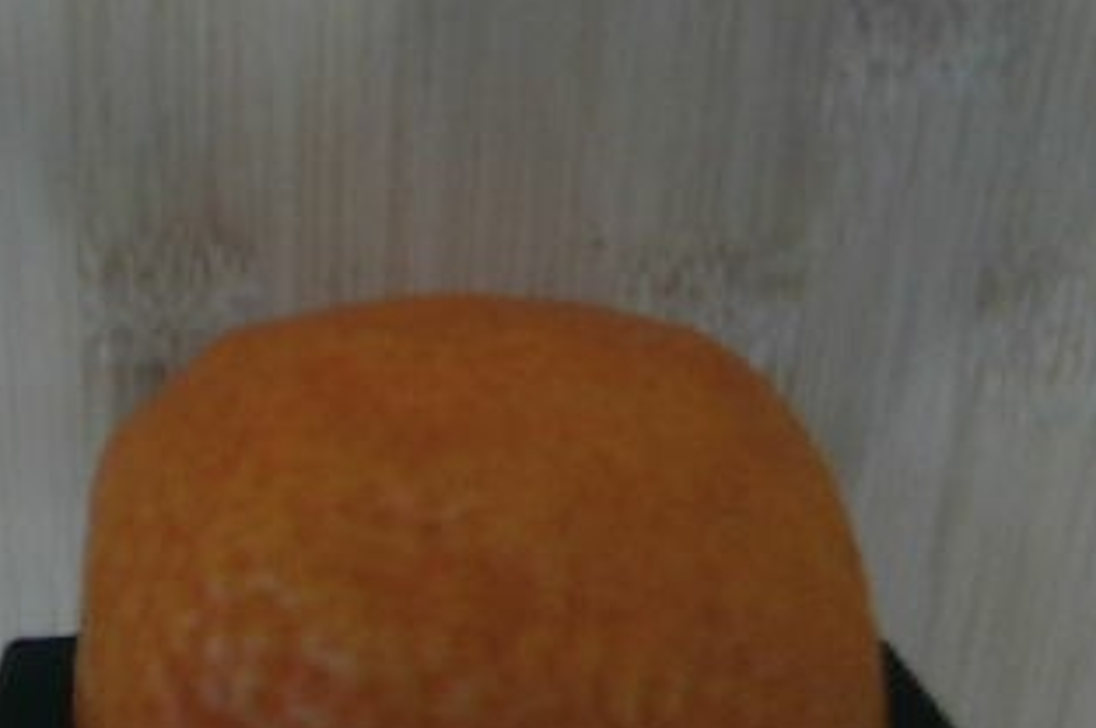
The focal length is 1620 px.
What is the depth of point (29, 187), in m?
0.165
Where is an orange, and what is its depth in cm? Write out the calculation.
Position in the image: (477, 656)
Edge pixels: (82, 635), (873, 635)
Size in the image = 873 − 82 = 791 px
Actual size ≈ 6.1 cm
Depth = focal length × actual size / size in the image = 1620 × 6.1 / 791 = 12.5 cm
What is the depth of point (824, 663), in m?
0.121
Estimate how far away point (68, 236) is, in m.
0.167
